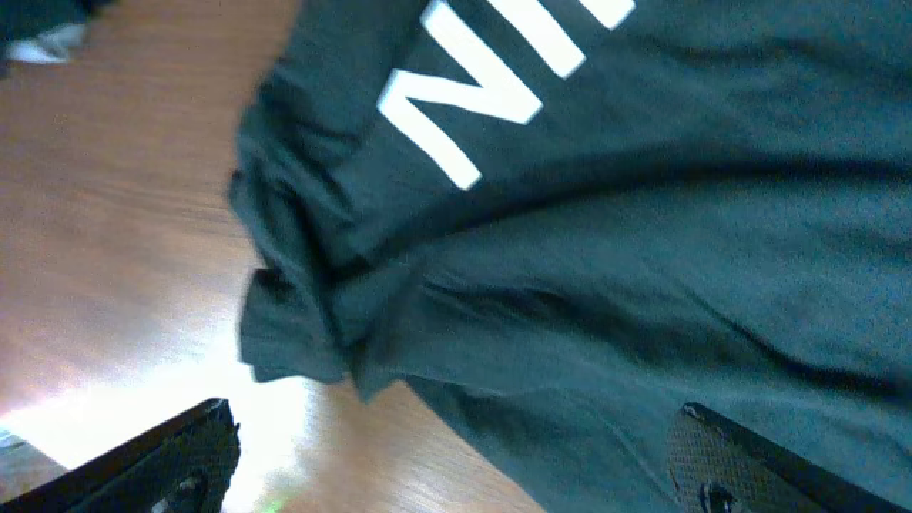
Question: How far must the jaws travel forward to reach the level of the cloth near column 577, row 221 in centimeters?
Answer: 14.8 centimetres.

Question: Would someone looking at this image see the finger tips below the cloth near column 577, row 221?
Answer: Yes.

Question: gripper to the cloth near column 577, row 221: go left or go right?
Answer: Right.

